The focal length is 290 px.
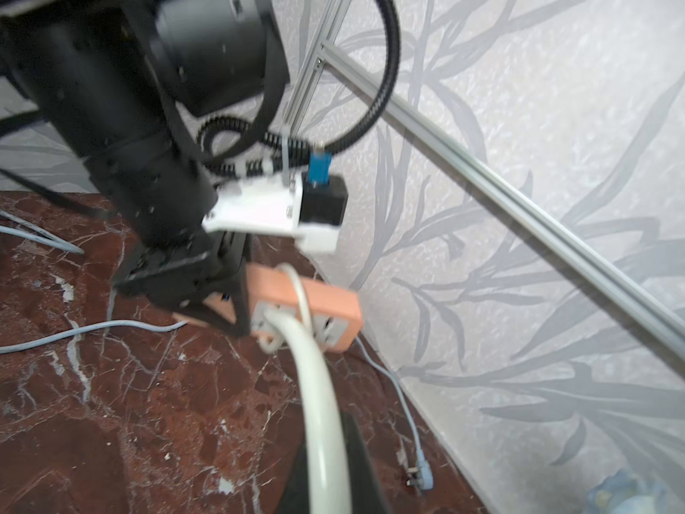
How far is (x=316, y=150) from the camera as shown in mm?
184

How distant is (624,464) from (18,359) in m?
0.820

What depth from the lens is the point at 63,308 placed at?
385 millimetres

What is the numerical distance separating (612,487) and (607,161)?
367 mm

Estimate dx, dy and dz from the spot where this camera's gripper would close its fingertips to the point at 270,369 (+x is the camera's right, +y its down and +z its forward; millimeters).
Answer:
(-120, 128, 389)

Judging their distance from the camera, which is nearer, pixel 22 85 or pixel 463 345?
pixel 22 85

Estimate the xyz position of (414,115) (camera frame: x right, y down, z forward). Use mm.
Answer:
(129, -240, 532)

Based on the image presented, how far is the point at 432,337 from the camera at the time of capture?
598 millimetres

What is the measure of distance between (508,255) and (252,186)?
0.461 metres

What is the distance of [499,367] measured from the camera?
1.728 feet

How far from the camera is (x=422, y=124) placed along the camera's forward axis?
0.530 meters

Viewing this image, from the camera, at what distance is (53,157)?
503mm

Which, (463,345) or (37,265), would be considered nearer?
(37,265)

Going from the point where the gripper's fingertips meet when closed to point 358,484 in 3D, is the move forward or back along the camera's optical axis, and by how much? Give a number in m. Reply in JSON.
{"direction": "back", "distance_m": 0.030}

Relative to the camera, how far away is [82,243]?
1.522 feet

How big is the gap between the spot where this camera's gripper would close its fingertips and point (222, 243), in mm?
128

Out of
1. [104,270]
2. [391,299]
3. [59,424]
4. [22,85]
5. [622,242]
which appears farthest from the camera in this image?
[391,299]

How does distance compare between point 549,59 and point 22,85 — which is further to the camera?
point 549,59

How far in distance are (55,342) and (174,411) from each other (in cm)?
17.4

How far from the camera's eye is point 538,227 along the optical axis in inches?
17.16

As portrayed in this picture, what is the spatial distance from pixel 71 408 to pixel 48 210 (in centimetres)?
33.9

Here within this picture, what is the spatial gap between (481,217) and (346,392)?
38.0 centimetres

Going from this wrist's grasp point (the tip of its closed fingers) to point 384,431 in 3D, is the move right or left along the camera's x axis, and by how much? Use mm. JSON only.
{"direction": "right", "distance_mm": 78}

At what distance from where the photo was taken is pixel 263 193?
0.187 m

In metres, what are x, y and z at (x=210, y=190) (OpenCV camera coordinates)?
(-0.088, -0.041, 0.188)

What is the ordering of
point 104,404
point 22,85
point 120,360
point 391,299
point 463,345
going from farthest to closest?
point 391,299 → point 463,345 → point 120,360 → point 104,404 → point 22,85

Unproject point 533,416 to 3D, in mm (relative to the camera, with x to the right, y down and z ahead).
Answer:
(321, 251, 500)
